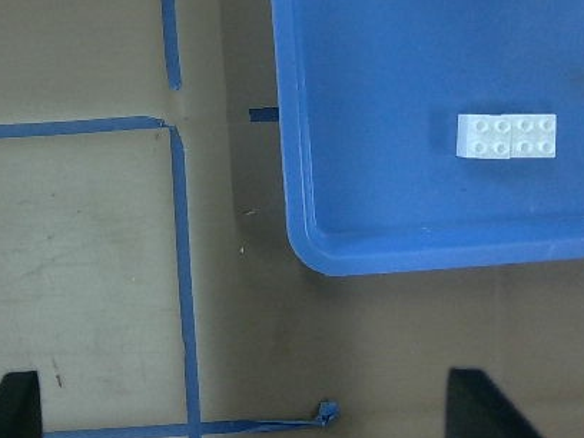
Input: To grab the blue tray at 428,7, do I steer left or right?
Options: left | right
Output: right
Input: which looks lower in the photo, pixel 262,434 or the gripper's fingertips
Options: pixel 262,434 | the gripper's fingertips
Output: pixel 262,434
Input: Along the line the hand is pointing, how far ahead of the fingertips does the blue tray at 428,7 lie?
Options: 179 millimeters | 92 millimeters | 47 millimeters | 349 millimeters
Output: 349 millimeters
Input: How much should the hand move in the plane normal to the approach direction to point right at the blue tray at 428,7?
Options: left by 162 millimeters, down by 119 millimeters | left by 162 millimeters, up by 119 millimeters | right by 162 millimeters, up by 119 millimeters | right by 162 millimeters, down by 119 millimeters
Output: right by 162 millimeters, up by 119 millimeters
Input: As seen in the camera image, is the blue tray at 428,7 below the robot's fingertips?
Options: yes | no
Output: no
